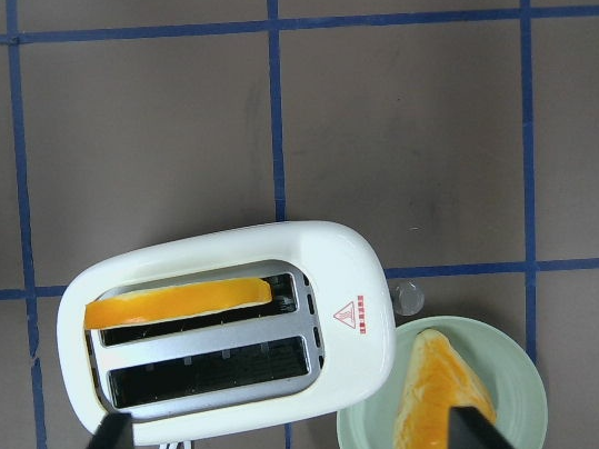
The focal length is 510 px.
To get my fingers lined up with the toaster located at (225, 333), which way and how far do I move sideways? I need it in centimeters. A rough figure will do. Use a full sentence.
The off-center distance of the toaster located at (225, 333) from the gripper centerline is 3 centimeters to the left.
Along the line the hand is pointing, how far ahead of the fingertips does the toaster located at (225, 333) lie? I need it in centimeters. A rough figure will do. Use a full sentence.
The forward offset of the toaster located at (225, 333) from the gripper's fingertips along the gripper's axis is 17 centimeters.
